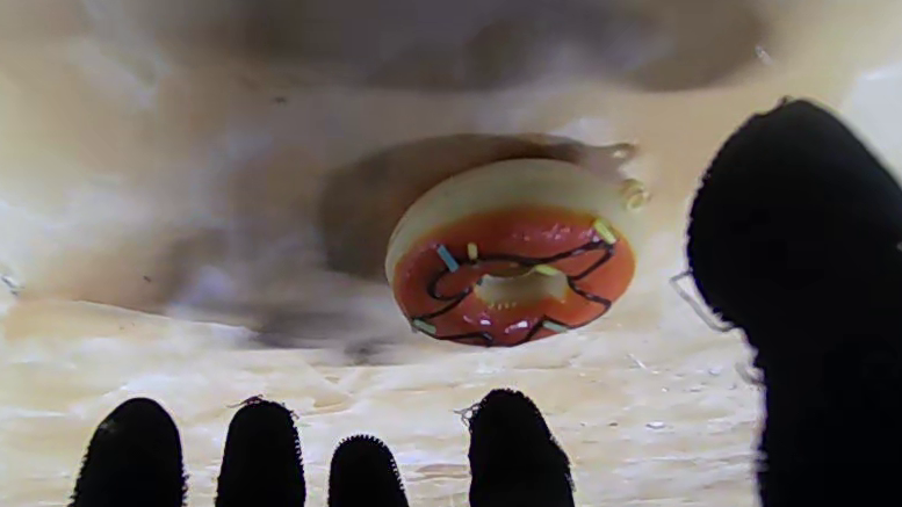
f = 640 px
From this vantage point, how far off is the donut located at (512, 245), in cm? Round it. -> Approximately 11 cm.
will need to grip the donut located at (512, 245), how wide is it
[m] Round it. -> Approximately 0.05 m.
